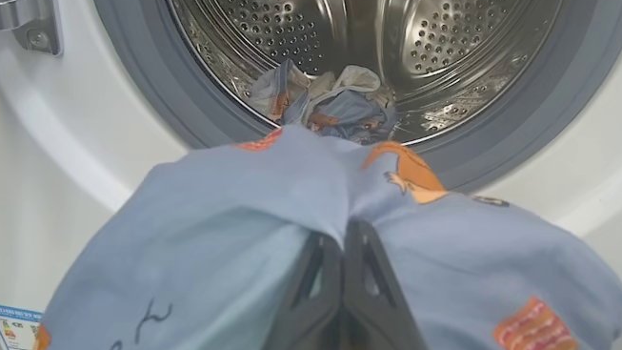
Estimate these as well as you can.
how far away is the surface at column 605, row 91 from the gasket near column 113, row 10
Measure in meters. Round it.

0.31 m

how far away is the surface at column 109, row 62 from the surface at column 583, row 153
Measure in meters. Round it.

0.32 m

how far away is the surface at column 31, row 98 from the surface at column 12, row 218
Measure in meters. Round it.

0.10 m

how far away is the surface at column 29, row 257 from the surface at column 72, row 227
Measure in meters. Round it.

0.06 m

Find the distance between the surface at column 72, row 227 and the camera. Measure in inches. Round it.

14 in

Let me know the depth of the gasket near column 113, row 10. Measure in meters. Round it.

0.28 m

